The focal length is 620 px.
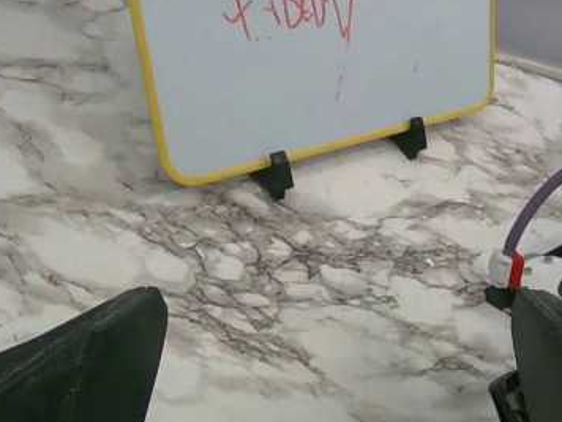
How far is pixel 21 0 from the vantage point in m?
0.592

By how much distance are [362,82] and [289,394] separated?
0.881 feet

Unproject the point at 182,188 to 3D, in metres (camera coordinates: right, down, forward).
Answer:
(-0.077, -0.017, 0.510)

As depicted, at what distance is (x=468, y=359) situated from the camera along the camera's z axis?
1.550 feet

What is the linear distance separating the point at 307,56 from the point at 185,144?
0.122 m

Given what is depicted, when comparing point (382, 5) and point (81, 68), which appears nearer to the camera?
point (382, 5)

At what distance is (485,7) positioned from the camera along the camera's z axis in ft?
1.902

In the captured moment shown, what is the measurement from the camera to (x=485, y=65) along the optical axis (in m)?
0.600

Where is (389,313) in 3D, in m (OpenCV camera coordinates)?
(0.086, 0.081, 0.482)

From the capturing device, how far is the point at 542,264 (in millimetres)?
363

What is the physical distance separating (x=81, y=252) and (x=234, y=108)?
6.02 inches

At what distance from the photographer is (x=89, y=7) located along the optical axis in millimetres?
607

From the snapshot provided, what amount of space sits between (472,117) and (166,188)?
337mm

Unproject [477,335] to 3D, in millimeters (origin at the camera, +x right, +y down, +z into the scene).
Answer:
(160, 102, 487)

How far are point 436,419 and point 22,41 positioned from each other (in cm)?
46.1

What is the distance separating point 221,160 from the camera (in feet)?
1.612

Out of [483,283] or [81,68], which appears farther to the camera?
[81,68]

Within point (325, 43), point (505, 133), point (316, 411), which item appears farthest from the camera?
point (505, 133)

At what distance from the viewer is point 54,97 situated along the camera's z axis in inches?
21.08

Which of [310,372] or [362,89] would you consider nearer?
[310,372]

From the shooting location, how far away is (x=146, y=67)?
1.468ft

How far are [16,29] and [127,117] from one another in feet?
0.429

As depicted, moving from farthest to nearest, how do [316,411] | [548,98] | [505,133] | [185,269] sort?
[548,98] > [505,133] > [185,269] > [316,411]
